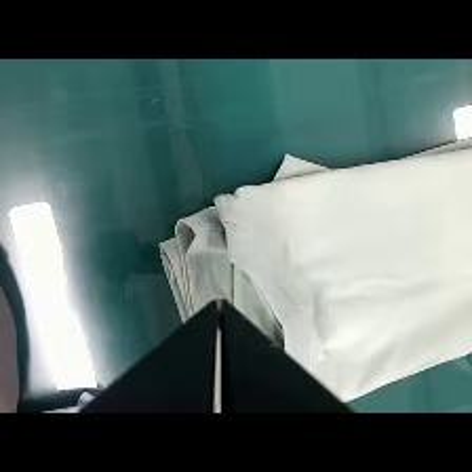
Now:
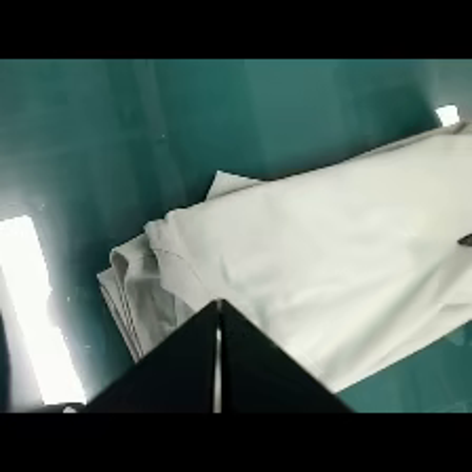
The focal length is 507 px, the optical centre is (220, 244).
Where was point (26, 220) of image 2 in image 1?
[45, 205]
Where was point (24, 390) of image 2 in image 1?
[41, 373]
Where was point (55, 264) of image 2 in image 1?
[75, 250]
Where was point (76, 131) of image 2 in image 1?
[100, 119]
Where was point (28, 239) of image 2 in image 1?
[49, 224]
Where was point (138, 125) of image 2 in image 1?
[161, 115]
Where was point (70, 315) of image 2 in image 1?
[88, 301]
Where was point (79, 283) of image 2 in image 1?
[97, 270]
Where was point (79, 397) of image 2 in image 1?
[94, 382]
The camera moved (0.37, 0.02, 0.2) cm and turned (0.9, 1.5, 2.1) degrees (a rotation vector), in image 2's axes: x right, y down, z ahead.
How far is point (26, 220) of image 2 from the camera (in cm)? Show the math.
Same point in image 1: (45, 205)
Lens distortion: small
With the camera's turn undone = (45, 205) rotated by (-0.9, -1.5, -2.1) degrees = (29, 219)
Parallax in x = 29 − 26 = 3 px, too small to triangulate
Estimated depth ≈ 38.5 cm
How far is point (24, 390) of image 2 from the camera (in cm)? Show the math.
Same point in image 1: (41, 373)
Lens distortion: small
With the camera's turn undone = (41, 373) rotated by (-0.9, -1.5, -2.1) degrees = (30, 390)
Parallax in x = 30 − 24 = 6 px, too small to triangulate
Estimated depth ≈ 38.3 cm
